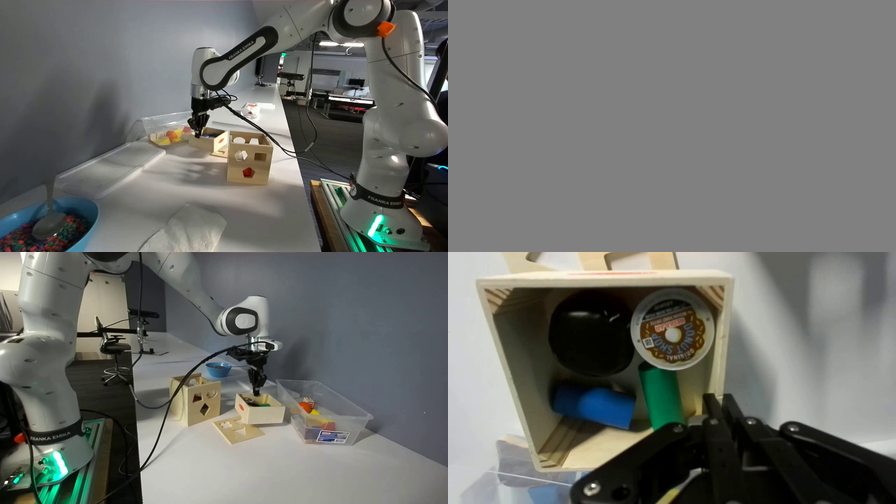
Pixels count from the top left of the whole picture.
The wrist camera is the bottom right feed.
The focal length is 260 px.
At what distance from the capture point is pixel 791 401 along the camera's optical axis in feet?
0.84

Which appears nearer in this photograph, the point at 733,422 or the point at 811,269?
the point at 733,422

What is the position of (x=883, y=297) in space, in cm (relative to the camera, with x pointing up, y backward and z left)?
(6.8, -21.3, -17.4)

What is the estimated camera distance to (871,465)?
94 millimetres

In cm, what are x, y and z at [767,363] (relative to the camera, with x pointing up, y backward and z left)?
(1.5, -24.1, -8.9)

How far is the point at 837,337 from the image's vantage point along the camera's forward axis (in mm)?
229

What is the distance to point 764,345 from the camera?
0.23m

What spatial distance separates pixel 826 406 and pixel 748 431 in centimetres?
18.5

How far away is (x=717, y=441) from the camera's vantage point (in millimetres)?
103

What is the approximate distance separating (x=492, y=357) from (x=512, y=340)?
11.8 cm

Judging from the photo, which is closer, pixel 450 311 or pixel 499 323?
pixel 499 323

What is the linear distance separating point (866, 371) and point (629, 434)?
22.7 centimetres

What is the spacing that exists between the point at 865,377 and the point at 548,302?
285 mm

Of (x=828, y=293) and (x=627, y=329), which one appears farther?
(x=828, y=293)

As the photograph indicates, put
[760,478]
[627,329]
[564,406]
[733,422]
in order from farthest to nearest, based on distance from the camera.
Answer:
1. [564,406]
2. [627,329]
3. [733,422]
4. [760,478]

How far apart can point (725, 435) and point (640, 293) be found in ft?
0.39

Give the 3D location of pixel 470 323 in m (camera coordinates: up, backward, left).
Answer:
(0.050, -0.232, 0.183)

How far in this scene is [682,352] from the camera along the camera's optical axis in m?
0.16

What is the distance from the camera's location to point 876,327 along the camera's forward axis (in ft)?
0.73

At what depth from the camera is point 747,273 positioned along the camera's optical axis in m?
0.21

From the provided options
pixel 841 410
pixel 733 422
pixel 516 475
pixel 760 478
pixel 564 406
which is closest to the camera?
pixel 760 478

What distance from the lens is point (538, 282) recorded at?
0.13 metres

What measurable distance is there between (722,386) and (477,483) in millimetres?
339
